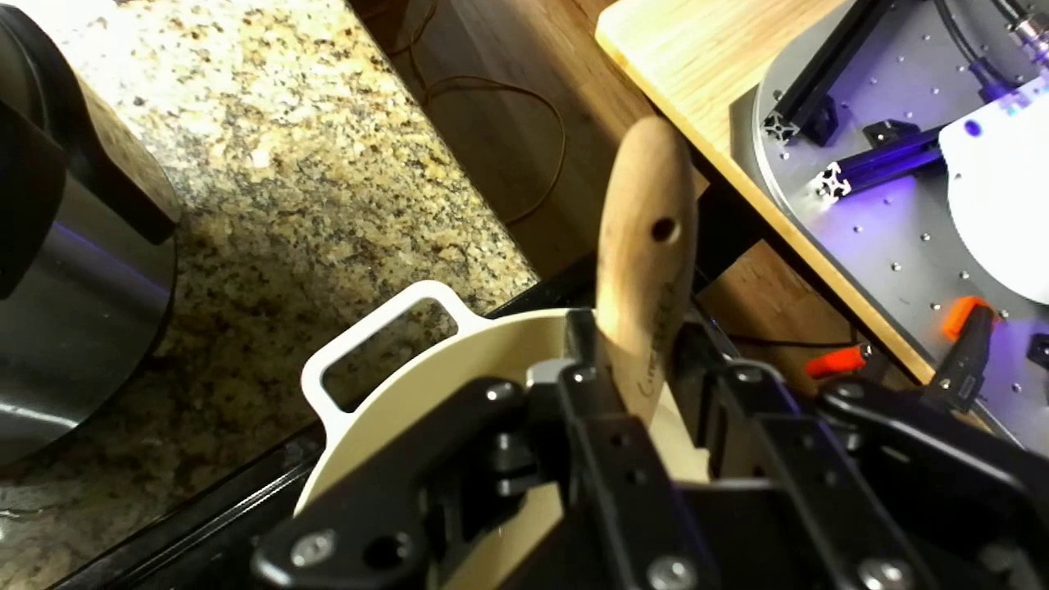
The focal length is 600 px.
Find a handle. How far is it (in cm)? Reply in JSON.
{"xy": [646, 242], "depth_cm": 13.9}
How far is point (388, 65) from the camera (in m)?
0.507
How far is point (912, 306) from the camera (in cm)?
45.0
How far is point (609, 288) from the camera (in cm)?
14.8
